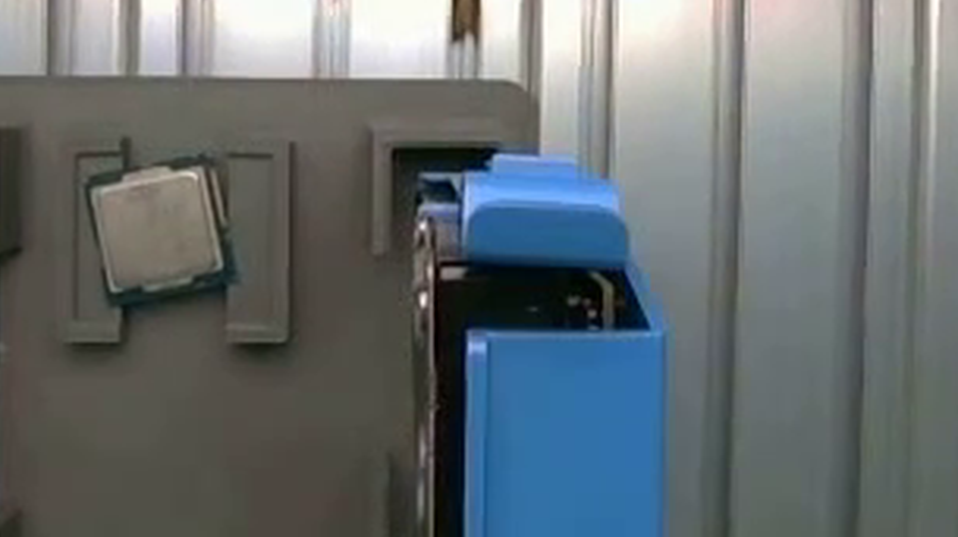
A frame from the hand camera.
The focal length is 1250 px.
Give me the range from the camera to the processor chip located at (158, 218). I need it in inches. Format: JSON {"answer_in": 13.8}
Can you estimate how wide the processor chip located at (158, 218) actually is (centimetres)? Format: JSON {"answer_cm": 3.6}
